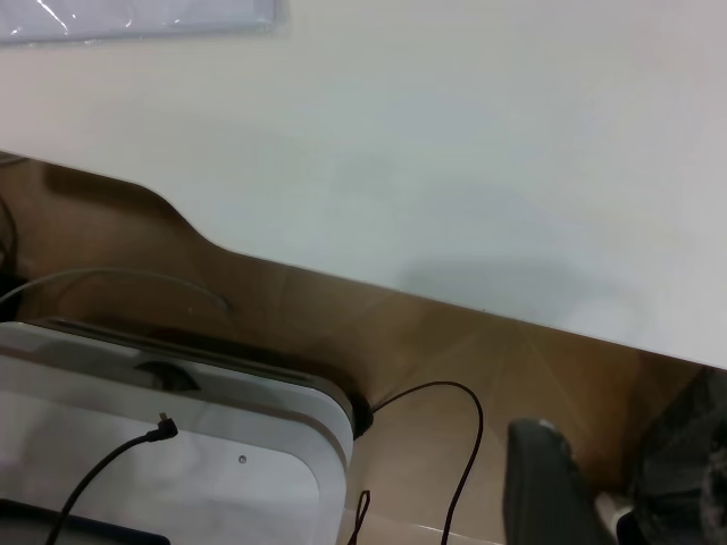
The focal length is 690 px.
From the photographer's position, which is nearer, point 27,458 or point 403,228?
point 403,228

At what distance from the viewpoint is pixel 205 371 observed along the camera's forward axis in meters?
1.015

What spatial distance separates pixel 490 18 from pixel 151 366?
2.354 feet

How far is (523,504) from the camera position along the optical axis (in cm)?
8.9

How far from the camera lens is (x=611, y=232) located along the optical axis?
0.400 metres

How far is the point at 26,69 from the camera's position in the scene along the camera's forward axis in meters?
0.405

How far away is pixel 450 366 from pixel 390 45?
35.34 inches

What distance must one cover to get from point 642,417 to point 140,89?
43.02 inches

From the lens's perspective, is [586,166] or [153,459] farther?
[153,459]

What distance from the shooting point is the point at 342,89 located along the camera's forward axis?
0.400m

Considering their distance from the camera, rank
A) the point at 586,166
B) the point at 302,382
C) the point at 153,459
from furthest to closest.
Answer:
the point at 302,382, the point at 153,459, the point at 586,166

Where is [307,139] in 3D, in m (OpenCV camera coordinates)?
(-0.029, -0.081, 0.402)

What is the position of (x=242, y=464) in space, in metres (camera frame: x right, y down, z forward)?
(-0.133, 0.217, 0.806)

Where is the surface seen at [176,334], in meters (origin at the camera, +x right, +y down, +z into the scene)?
(-0.324, 0.100, 1.243)

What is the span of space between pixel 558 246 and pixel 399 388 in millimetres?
869

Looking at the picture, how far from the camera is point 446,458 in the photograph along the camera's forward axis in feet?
4.109

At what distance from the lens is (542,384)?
1230 millimetres

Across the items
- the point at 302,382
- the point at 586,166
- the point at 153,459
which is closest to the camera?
the point at 586,166

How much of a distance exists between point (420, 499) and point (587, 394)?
0.353 meters

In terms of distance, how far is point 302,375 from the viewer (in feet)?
3.854

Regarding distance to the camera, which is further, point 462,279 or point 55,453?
point 55,453

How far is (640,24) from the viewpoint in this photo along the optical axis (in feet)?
1.283

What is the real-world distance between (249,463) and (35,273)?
2.189ft
